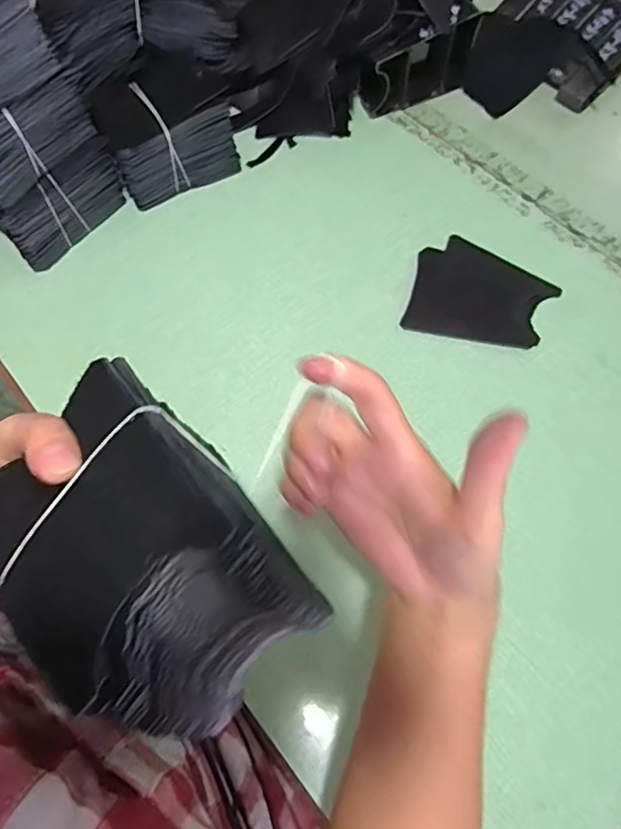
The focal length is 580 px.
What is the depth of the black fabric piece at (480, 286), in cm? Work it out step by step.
Opposite edges: (417, 258), (561, 295)
Physical span ≈ 14.6 cm
Span in pixels = √((561 − 417)² + (295 − 258)²) = 149 px
Distance from the camera = focal length × physical span / span in pixels = 580 × 14.6 / 149 = 56.8 cm
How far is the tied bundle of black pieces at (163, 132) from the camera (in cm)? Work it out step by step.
Opposite edges: (150, 56), (202, 187)
Physical span ≈ 15.4 cm
Span in pixels = √((202 − 150)² + (187 − 56)²) = 141 px
Distance from the camera = focal length × physical span / span in pixels = 580 × 15.4 / 141 = 63.3 cm
